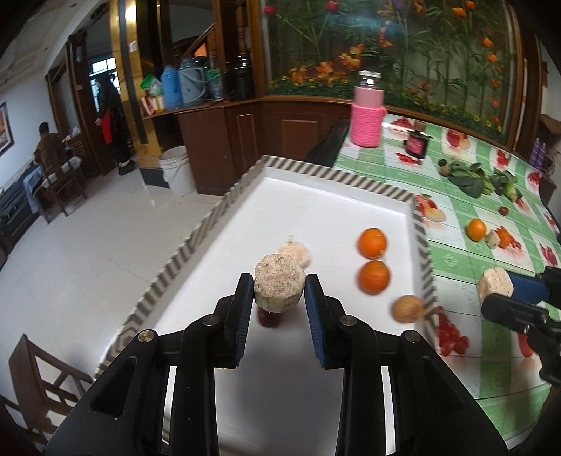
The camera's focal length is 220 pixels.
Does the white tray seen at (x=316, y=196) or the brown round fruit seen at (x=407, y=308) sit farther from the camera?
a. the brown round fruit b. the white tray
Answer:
b
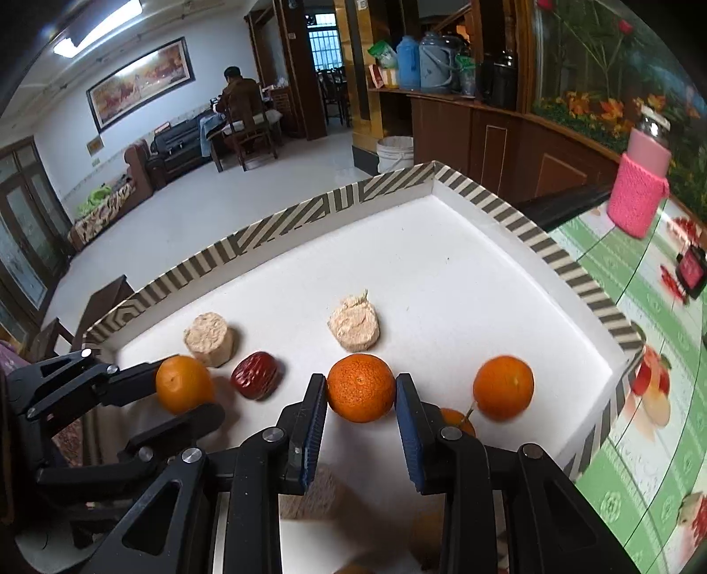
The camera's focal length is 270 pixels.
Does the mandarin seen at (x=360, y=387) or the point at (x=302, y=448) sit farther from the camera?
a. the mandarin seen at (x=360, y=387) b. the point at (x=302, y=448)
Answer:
a
